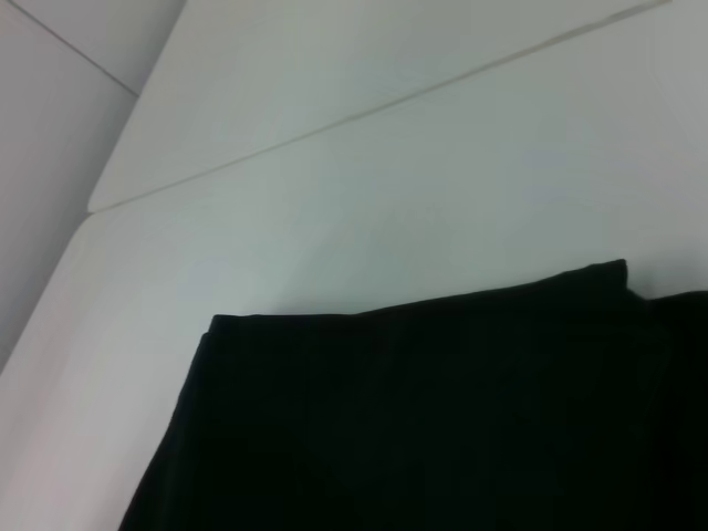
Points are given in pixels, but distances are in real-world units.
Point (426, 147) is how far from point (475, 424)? ~0.169 meters
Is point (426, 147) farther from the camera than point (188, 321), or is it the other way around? point (188, 321)
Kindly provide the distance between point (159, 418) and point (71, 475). ~0.097 meters
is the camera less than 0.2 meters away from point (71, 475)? no
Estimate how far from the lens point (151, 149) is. ~0.683 meters
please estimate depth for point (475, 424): ~0.255 meters
